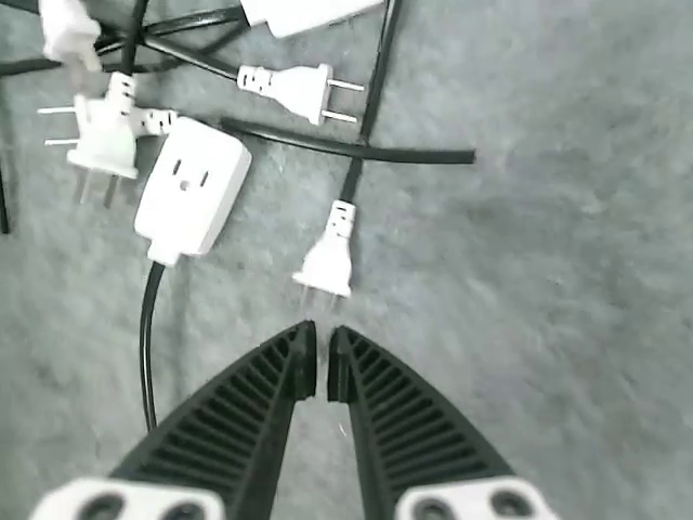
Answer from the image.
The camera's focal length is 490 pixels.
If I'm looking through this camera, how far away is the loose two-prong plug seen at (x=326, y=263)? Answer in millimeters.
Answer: 206 millimeters from the camera.
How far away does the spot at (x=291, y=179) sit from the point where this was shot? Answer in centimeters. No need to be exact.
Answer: About 22 centimeters from the camera.
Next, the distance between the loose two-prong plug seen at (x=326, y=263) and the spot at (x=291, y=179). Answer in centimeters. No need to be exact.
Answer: Just about 4 centimeters.
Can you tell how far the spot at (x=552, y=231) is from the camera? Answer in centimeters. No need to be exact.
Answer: Close to 22 centimeters.
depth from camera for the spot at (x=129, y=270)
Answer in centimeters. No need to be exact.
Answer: 22 centimeters.
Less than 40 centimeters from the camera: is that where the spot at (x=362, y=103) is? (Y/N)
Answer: Y
